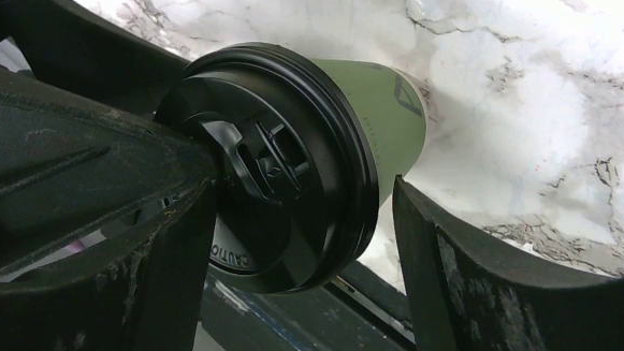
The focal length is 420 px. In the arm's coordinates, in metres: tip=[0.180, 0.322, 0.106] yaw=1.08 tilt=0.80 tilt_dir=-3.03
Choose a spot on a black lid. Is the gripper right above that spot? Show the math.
Black lid: at (299, 190)
Going straight down, the gripper lands at: (304, 194)
Gap right in the picture: about 0.009 m
Gap up in the picture: about 0.008 m
Picture right, in the arm's axes = (cos(yaw), sin(yaw)) = (cos(1.08), sin(1.08)) = (0.471, 0.882)
Picture up, in the arm's axes = (-sin(yaw), cos(yaw)) = (-0.882, 0.471)
Move = gap right * picture right + gap up * picture up = 0.009 * (0.471, 0.882) + 0.008 * (-0.882, 0.471) = (-0.003, 0.012) m
Goal = tip + move = (0.180, 0.322) + (-0.003, 0.012) = (0.177, 0.334) m
Length of the move = sqrt((-0.003)^2 + 0.012^2) = 0.012 m
Lined up (within 0.02 m)? 0.012 < 0.02, so yes
